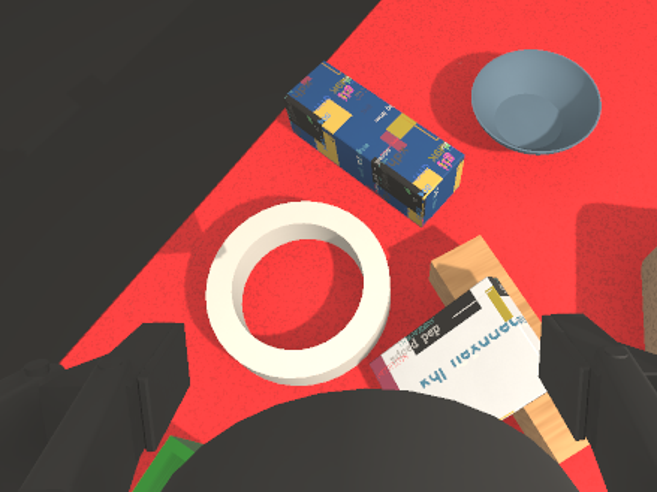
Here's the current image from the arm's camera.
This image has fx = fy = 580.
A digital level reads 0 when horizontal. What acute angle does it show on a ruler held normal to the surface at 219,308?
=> 90°
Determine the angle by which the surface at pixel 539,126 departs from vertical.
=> 90°
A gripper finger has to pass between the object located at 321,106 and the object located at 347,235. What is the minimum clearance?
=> 1.1 inches
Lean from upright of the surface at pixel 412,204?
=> 0°
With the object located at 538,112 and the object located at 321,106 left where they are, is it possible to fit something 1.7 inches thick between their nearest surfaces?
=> no
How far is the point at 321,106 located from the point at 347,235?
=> 3.3 inches
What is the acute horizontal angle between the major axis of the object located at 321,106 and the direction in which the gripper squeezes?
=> 43°
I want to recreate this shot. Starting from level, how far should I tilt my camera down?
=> 66°
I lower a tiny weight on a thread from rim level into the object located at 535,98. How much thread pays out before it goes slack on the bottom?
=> 1.0 inches
